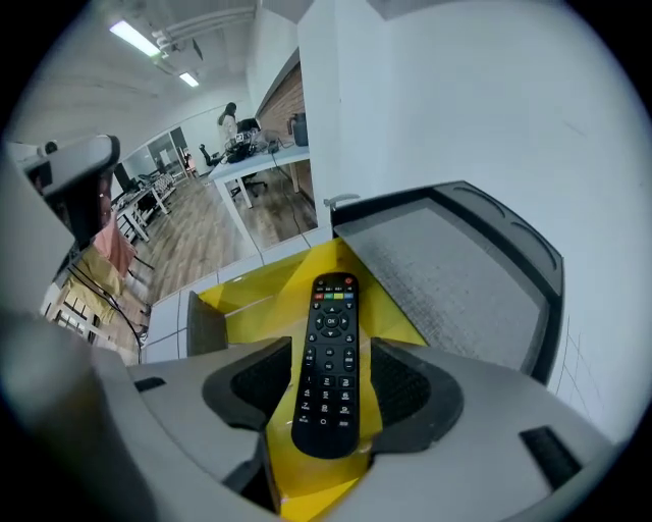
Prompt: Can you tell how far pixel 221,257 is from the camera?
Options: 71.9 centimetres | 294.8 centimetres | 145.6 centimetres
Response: 145.6 centimetres

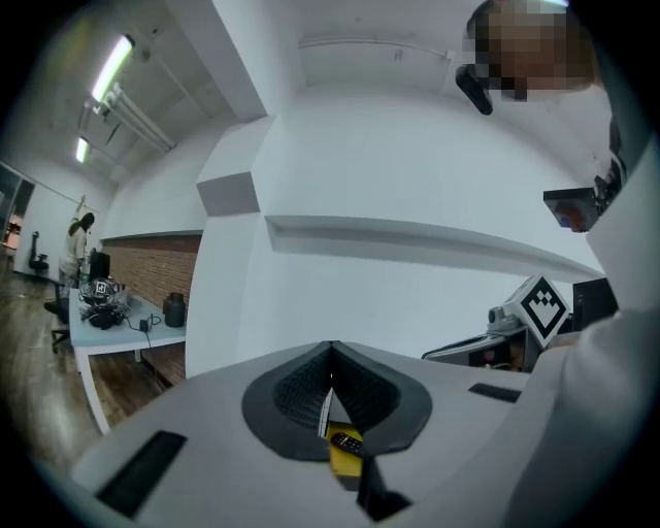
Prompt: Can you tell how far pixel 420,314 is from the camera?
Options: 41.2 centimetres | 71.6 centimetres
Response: 71.6 centimetres

